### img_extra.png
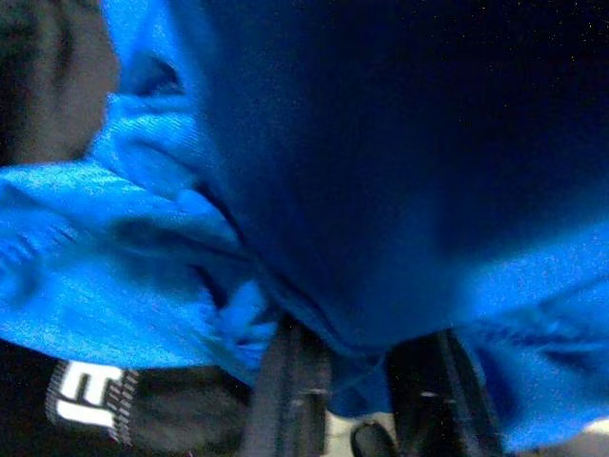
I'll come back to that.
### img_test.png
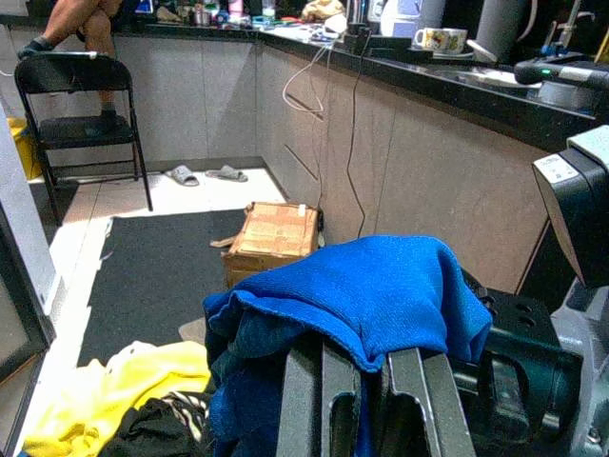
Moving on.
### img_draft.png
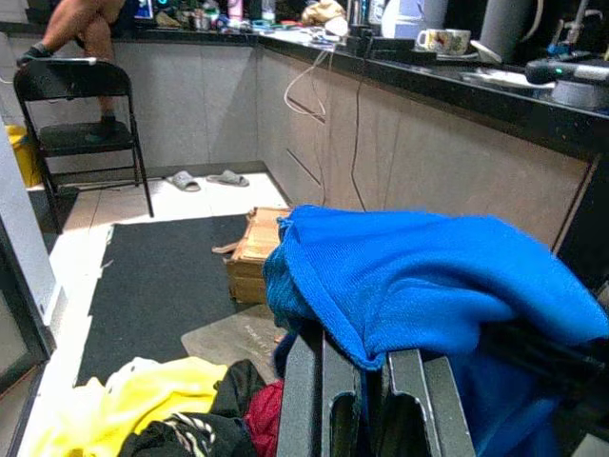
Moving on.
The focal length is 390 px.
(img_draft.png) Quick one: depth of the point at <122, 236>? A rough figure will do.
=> 1493 millimeters
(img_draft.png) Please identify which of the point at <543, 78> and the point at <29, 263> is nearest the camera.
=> the point at <543, 78>
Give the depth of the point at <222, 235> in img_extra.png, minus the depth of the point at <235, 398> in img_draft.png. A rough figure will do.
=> -353 millimeters
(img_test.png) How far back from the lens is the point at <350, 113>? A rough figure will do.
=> 1169 millimeters
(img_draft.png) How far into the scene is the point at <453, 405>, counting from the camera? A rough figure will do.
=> 66 millimeters
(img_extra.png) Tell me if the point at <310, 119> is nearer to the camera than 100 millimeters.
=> yes
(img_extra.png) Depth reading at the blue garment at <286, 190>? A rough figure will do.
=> 69 millimeters
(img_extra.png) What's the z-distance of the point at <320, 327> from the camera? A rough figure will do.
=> 72 millimeters
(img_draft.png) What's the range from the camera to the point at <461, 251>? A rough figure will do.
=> 92 millimeters
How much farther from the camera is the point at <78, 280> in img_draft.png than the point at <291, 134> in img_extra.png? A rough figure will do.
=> 1200 millimeters
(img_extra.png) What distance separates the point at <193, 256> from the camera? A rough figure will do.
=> 92 millimeters
